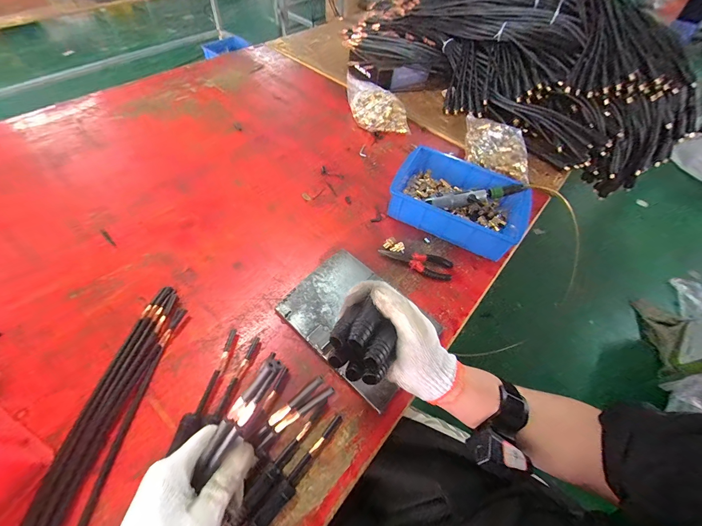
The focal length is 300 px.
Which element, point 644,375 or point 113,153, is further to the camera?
point 644,375

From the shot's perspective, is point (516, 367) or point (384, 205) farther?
point (516, 367)

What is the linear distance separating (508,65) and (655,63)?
0.364 metres

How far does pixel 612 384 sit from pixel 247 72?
2.008 m

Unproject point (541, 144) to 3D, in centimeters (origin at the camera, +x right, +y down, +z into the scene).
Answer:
(58.0, -36.2, 90.1)

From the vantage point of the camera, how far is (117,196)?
669 mm

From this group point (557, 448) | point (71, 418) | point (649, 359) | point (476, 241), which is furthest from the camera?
point (649, 359)

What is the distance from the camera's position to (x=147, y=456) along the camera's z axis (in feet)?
1.356

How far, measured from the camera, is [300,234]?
2.172ft

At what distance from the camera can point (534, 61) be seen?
91.5 cm

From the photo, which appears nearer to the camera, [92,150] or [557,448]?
[557,448]

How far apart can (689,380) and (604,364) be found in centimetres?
28.3

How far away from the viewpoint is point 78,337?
48.8 cm

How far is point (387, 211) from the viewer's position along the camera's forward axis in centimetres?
71.4

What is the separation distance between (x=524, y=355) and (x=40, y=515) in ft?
5.384

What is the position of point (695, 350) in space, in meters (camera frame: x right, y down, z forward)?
(1.502, 0.381, 1.292)

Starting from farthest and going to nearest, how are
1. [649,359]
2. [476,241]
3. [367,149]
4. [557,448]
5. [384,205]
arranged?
[649,359], [367,149], [384,205], [476,241], [557,448]

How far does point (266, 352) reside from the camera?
0.511m

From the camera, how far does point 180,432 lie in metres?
0.417

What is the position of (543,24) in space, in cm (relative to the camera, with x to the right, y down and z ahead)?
(56.7, -70.3, 87.1)

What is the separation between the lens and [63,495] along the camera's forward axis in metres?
0.379

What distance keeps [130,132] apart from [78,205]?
292mm

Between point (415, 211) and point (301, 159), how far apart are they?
35.7cm
